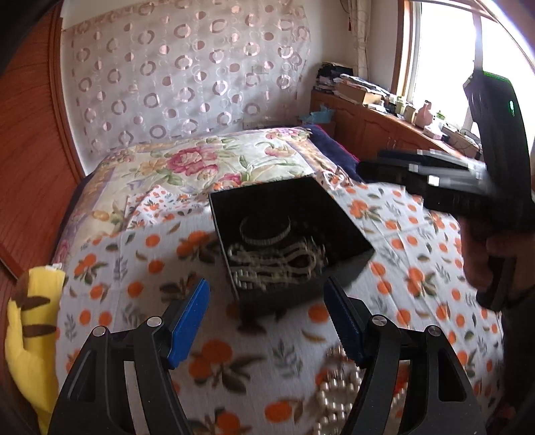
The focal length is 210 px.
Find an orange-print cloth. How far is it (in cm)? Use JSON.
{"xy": [249, 376], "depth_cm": 13.9}
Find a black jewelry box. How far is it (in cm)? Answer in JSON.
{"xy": [301, 200], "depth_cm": 25.3}
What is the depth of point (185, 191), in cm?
77.4
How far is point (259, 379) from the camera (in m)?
0.14
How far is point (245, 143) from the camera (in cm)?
109.0
